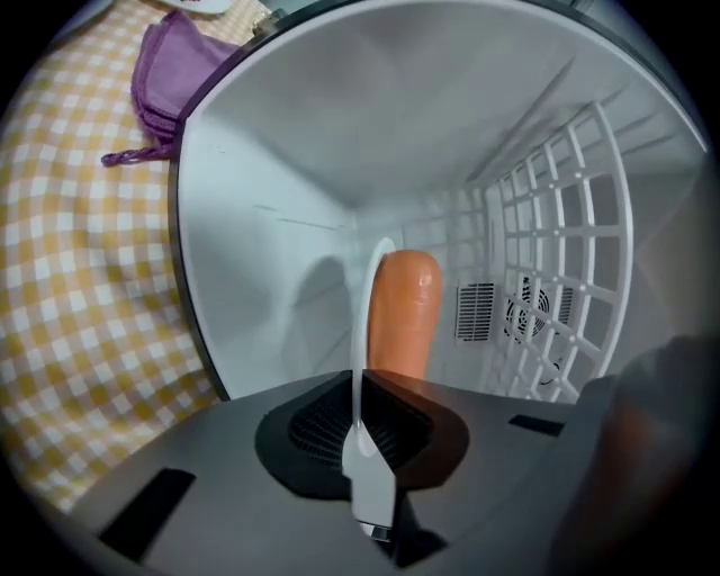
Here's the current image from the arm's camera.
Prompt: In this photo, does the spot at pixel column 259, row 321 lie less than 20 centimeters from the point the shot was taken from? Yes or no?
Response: yes

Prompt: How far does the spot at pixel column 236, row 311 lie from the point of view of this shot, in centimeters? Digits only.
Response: 7.7

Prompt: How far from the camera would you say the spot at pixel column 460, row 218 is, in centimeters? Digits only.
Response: 18.3

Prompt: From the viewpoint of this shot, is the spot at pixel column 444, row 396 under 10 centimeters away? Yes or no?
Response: yes

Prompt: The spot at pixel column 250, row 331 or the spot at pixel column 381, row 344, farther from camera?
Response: spot at pixel column 381, row 344

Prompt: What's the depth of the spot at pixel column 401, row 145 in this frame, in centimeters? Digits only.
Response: 10.3

